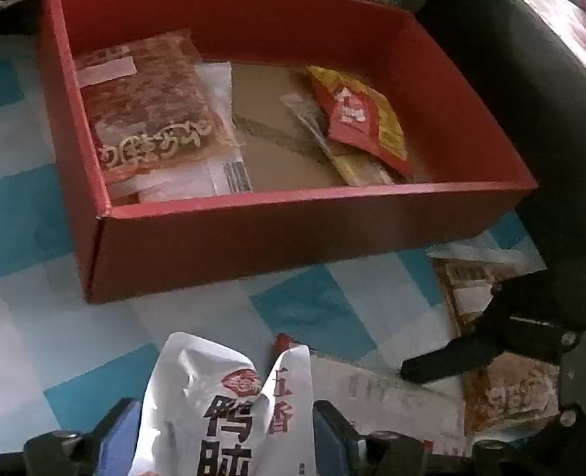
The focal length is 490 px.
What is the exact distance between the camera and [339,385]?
0.779ft

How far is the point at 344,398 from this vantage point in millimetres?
235

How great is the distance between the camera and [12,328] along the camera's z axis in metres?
0.181

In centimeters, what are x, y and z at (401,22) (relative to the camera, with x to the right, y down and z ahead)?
(9.4, -18.0, 37.6)

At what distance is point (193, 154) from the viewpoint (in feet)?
0.792

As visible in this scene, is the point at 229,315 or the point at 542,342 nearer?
the point at 542,342

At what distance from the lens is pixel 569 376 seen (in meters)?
0.149

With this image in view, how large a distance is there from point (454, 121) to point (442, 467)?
0.305 meters

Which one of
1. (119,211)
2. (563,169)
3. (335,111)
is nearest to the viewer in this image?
(119,211)

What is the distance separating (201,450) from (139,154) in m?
0.156

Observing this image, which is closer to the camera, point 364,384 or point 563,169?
point 364,384

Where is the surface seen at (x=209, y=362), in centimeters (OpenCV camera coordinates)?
(-2.7, 4.1, 15.6)

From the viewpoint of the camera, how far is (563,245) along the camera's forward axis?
0.373 m

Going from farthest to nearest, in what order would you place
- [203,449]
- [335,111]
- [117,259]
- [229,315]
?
1. [335,111]
2. [229,315]
3. [117,259]
4. [203,449]

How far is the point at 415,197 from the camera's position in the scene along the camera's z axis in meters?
0.243

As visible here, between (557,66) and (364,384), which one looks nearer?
(364,384)

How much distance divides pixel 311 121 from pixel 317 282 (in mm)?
121

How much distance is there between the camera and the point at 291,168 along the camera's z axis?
303 mm

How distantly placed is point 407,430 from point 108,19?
290 millimetres

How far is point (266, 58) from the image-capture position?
35.2cm

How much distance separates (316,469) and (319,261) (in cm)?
15.0

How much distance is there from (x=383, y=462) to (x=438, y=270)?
24.3 cm

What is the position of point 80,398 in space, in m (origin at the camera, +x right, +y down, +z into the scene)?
(-0.086, 0.065, 0.181)
